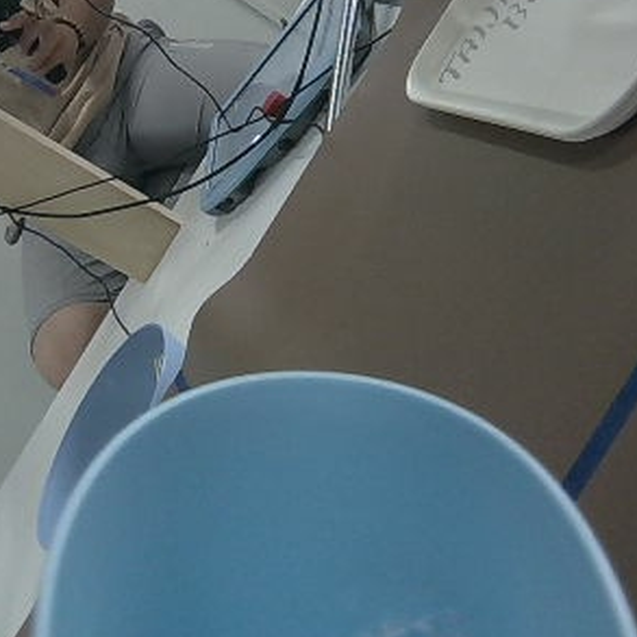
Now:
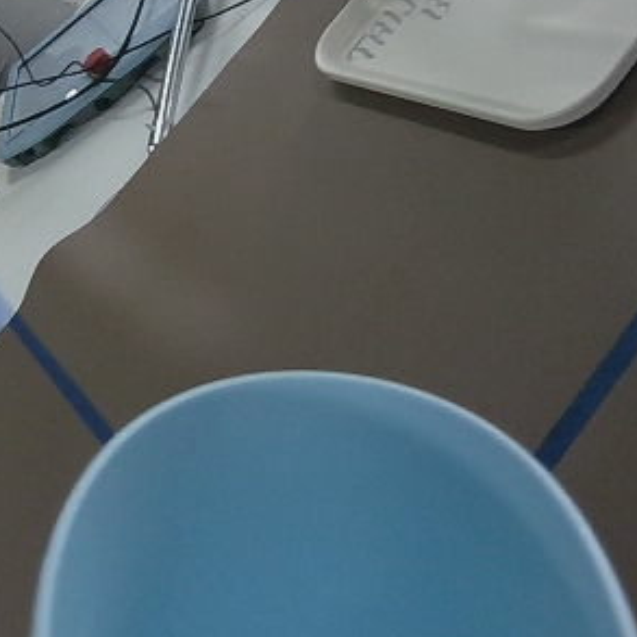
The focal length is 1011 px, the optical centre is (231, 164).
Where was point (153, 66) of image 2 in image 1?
[327, 100]
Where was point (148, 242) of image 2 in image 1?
[277, 289]
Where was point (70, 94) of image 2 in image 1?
[255, 139]
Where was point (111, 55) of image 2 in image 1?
[286, 96]
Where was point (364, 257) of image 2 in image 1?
[437, 291]
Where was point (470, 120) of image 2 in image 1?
[536, 135]
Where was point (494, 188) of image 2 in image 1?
[549, 207]
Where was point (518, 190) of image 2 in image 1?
[569, 207]
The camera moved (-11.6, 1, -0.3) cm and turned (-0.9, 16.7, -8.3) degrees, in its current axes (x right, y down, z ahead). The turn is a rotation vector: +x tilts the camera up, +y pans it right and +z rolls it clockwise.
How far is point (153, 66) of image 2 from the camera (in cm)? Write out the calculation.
In image 1: (327, 100)
Lens distortion: small
With the camera's turn undone = (327, 100) rotated by (0.9, -16.7, 8.3) degrees = (40, 76)
Disparity in x = 40 - 153 = -113 px
Pixels from centre = 40 - 231 = -191 px
Depth = (focal length * move right - pixels from centre * move ahead) / disparity = (1011 * (-11.6) - (-191) * (-0.3)) / (-113) = (-11727.6 - 57.3) / (-113) = -11784.9 / (-113) = 104.3 cm
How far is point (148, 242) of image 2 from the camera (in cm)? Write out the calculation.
In image 1: (277, 289)
Lens distortion: small
With the camera's turn undone = (277, 289) rotated by (0.9, -16.7, 8.3) degrees = (-40, 260)
Disparity in x = -40 - 148 = -188 px
Pixels from centre = -40 - 231 = -271 px
Depth = (focal length * move right - pixels from centre * move ahead) / disparity = (1011 * (-11.6) - (-271) * (-0.3)) / (-188) = (-11727.6 - 81.3) / (-188) = -11808.9 / (-188) = 62.8 cm
